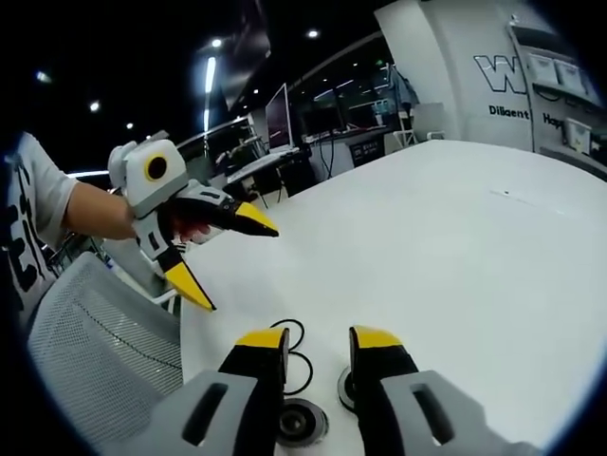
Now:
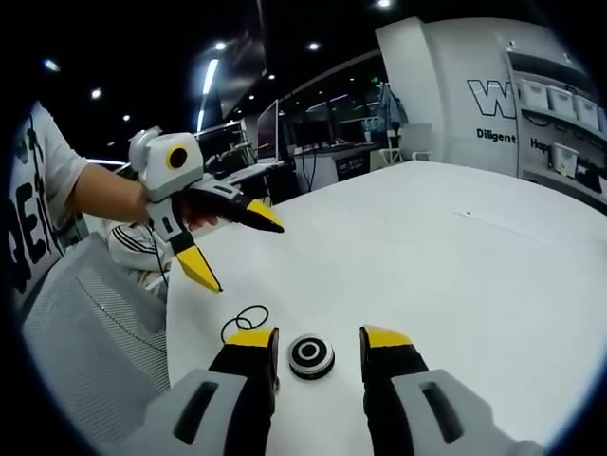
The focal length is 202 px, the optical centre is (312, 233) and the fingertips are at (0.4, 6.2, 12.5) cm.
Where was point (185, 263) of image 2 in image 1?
[174, 283]
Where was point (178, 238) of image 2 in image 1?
[165, 255]
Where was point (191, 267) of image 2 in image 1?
[179, 286]
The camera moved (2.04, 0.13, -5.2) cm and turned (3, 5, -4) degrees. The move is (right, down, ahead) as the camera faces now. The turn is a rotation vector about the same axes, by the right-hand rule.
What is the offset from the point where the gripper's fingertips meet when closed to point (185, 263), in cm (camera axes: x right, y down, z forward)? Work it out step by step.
Same point in image 1: (174, 283)
Lens distortion: too large to triangulate
Depth ~ 14.6 cm
Right of the camera ~ -10.9 cm
Down from the camera ~ 2.6 cm
From the fingertips = (right, down, depth) - fingertips = (-10.9, 2.6, 14.6) - (0.4, 6.2, 12.5) = (-11.3, -3.6, 2.1) cm
Between the fingers? no
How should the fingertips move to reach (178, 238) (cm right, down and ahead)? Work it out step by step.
Same point in image 1: (165, 255)
Lens distortion: too large to triangulate
Depth ~ 15.9 cm
Right of the camera ~ -12.6 cm
Down from the camera ~ 0.5 cm
From the fingertips = (right, down, depth) - fingertips = (-12.6, 0.5, 15.9) - (0.4, 6.2, 12.5) = (-13.0, -5.7, 3.4) cm
Between the fingers? no
